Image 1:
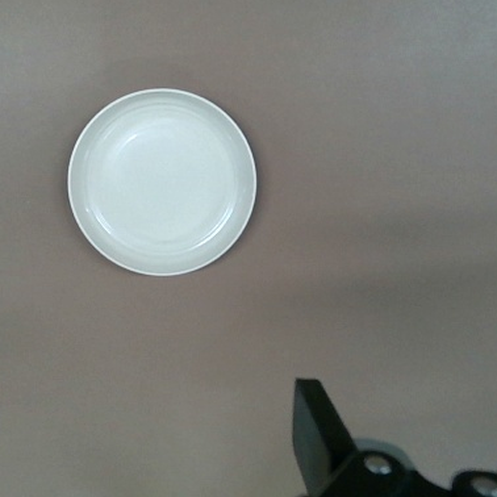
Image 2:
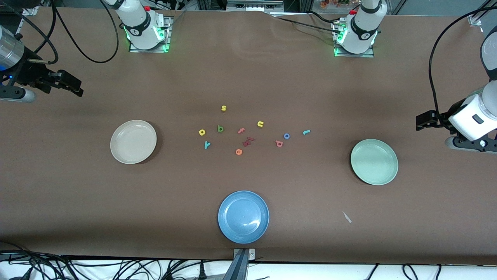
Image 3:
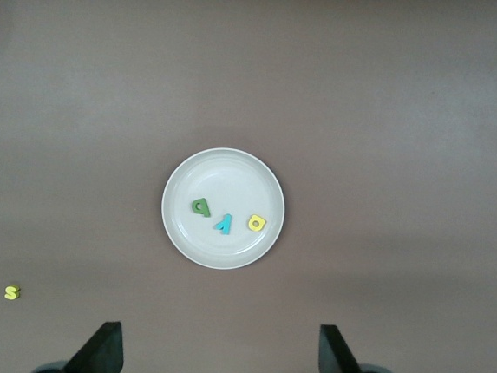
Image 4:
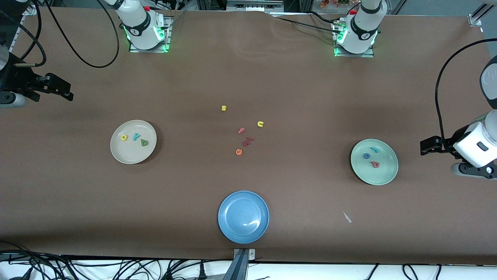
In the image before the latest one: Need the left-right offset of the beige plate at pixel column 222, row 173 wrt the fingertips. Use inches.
0.9 inches left

